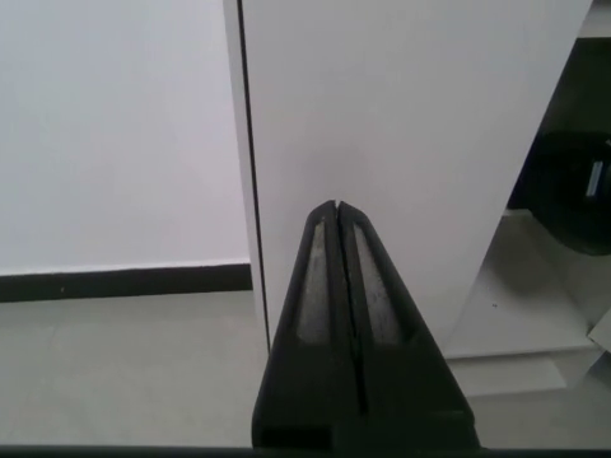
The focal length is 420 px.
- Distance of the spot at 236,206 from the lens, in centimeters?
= 60.5
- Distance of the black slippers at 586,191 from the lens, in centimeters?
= 36.0
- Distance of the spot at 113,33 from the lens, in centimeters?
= 45.9
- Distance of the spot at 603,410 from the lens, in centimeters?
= 59.5
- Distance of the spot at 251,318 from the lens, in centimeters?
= 66.9
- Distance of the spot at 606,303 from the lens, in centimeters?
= 51.6
